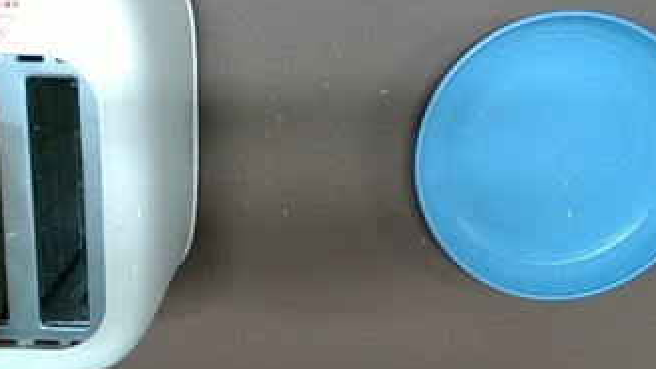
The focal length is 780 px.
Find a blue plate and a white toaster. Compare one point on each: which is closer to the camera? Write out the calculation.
Blue plate: pixel (561, 154), depth ~ 53.1 cm
White toaster: pixel (140, 124), depth ~ 37.9 cm
Compare the depths: 37.9 < 53.1
Closer: white toaster
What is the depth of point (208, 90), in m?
0.53
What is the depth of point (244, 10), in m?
0.52
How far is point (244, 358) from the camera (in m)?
0.57
